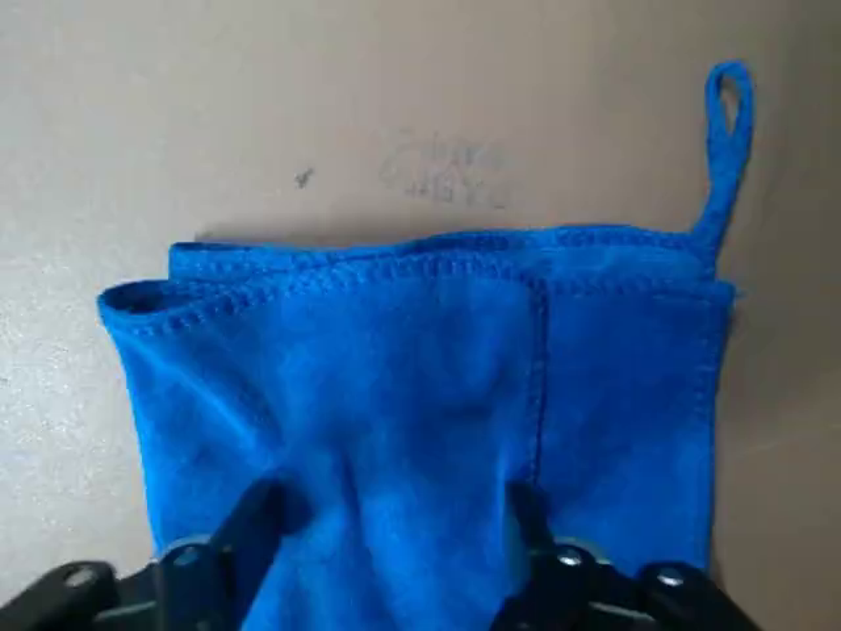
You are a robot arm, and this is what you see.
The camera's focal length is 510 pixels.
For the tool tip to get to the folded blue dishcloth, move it 0.009m to the right, 0.043m up and 0.015m back.
